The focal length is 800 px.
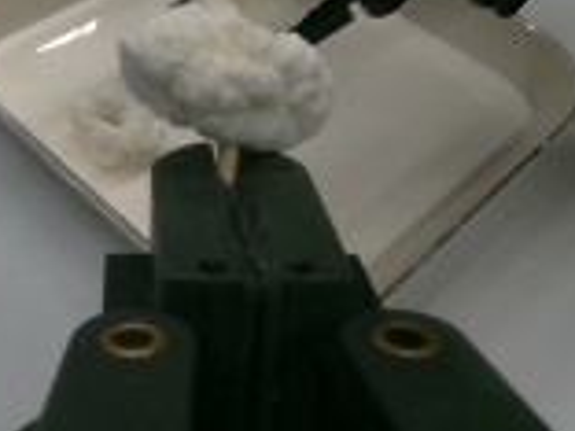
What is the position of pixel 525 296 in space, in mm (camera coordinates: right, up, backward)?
(58, -20, -217)

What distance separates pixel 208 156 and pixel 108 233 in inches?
3.66

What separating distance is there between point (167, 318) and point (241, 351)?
0.40 inches

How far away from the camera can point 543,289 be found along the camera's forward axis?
22.0 cm

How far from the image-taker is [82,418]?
6.1 cm

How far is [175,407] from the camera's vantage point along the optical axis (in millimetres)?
64

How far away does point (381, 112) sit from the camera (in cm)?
25.0

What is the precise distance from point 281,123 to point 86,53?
146mm

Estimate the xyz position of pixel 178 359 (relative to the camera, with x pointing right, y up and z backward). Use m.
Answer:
(-0.010, -0.013, -0.070)

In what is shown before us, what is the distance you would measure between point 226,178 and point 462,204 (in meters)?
0.133

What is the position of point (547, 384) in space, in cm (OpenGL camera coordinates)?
(5.8, -3.9, -20.2)

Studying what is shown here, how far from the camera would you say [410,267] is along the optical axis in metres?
0.195

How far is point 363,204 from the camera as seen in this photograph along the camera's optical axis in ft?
0.737

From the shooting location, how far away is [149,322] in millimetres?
75

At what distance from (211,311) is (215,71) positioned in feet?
0.119

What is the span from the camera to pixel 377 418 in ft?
0.220

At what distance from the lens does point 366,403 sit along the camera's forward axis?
69 mm

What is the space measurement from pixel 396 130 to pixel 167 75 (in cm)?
14.8
